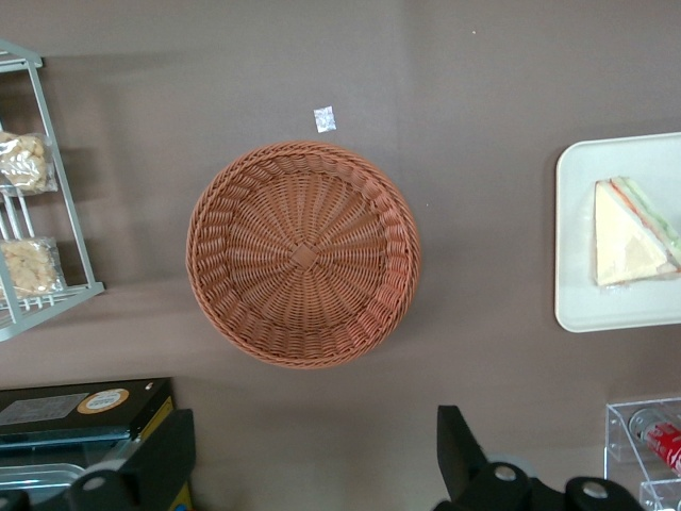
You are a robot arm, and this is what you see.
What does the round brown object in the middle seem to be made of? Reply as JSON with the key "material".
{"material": "wicker"}
Where does the basket at (302, 256) sit laterally compared with the fingertips?
4.1 cm left.
Approach-axis distance from fingertips to the basket at (302, 256), please.
About 40.2 cm.
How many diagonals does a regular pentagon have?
A regular pentagon has five diagonals.
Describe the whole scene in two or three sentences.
A round brown basket sits empty in the middle of a grey-brown surface, with a triangular sandwich on a white tray to its right. On the left is a pale rack holding bagged food, with a black box below it. A red can lies in a clear holder at the lower right, and black gripper parts show along the bottom edge.
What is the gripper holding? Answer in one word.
Nothing
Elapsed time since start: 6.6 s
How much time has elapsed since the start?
6.6 s have elapsed since the start.
